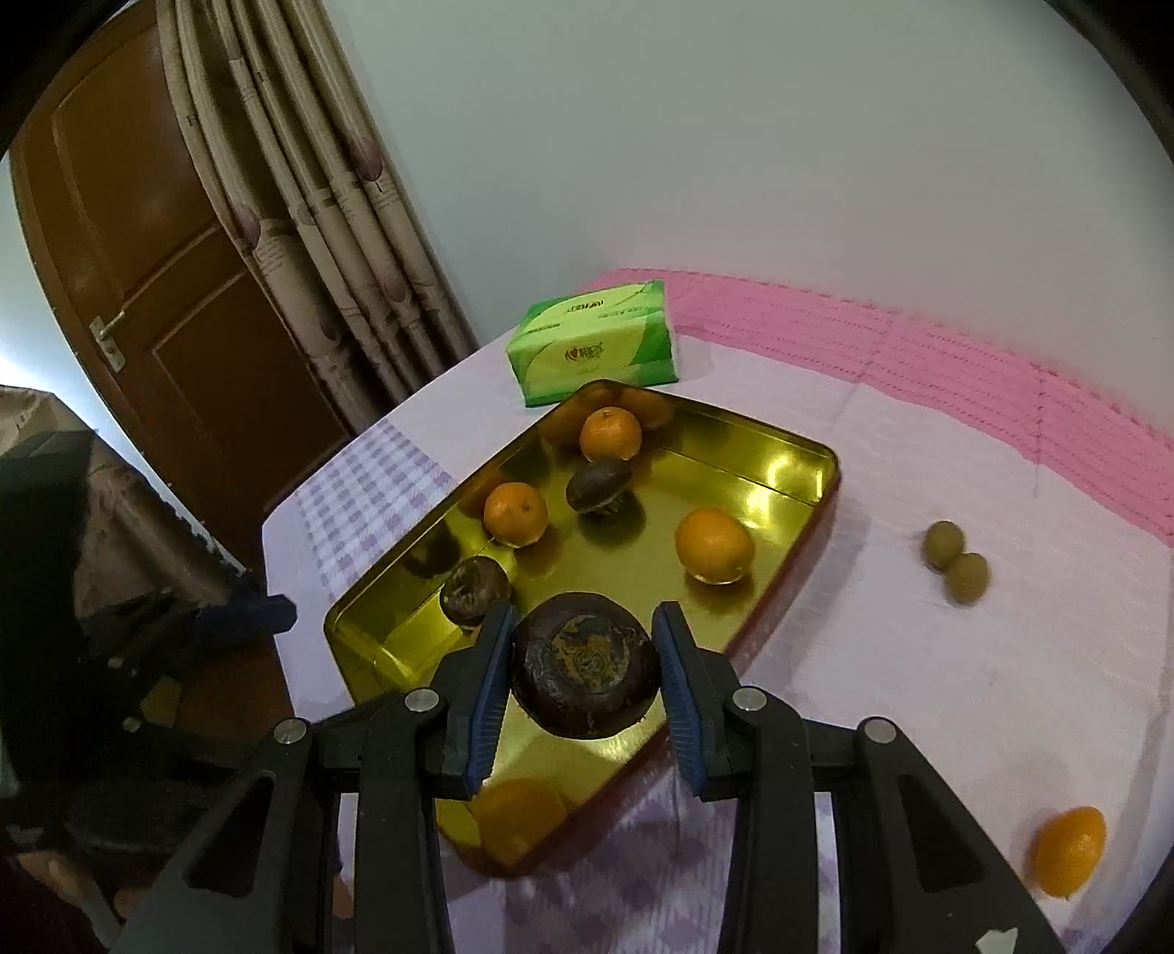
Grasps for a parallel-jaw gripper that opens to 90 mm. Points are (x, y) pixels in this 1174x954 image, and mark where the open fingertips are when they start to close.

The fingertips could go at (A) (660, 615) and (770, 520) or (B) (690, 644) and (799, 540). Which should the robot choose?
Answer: A

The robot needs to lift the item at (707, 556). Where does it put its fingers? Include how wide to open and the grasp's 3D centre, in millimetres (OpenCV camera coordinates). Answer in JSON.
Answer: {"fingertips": [[664, 615], [759, 514]], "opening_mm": 76, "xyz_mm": [66, 32, 220]}

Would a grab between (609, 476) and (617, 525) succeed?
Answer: Yes

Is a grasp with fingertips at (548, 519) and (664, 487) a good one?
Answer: No

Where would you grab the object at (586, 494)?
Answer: [[572, 532], [638, 473]]

